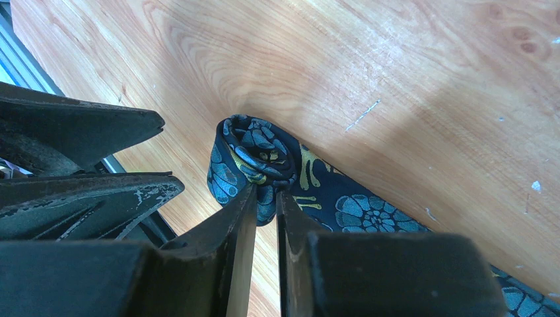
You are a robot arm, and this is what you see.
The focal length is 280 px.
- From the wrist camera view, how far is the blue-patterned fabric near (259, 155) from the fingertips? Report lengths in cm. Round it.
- 2 cm
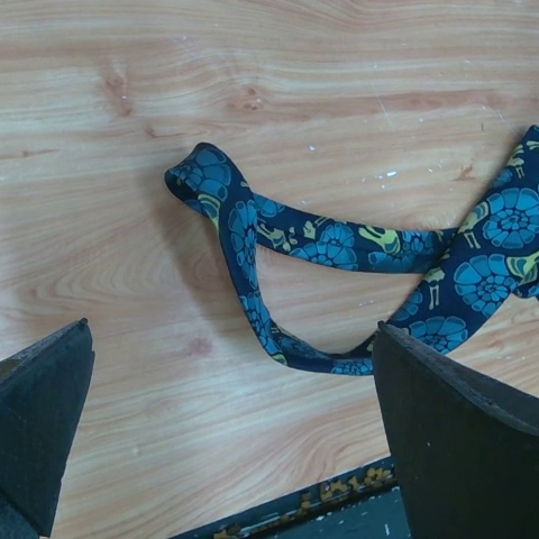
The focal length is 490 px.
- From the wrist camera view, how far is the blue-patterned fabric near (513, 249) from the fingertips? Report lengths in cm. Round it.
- 31 cm
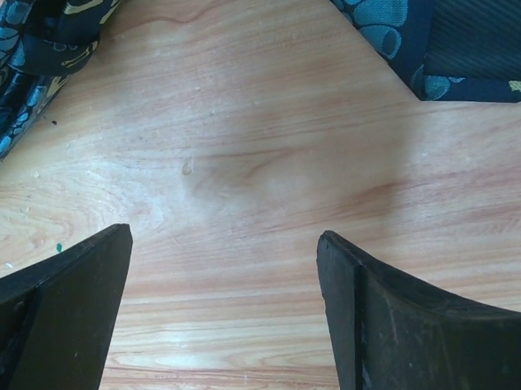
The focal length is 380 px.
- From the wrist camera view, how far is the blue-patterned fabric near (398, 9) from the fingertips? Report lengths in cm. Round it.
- 10 cm
